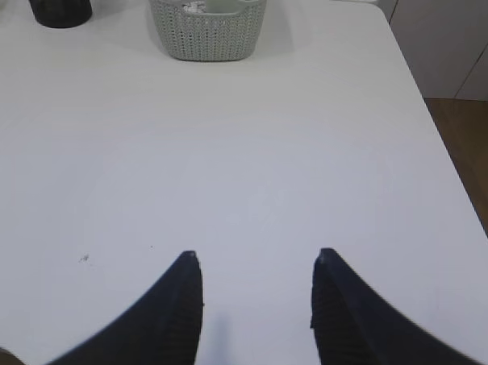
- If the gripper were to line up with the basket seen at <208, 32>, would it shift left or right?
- Left
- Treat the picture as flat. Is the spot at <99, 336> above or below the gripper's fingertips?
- Below
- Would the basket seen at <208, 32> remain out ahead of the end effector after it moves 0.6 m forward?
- No
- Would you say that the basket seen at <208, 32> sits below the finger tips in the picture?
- No
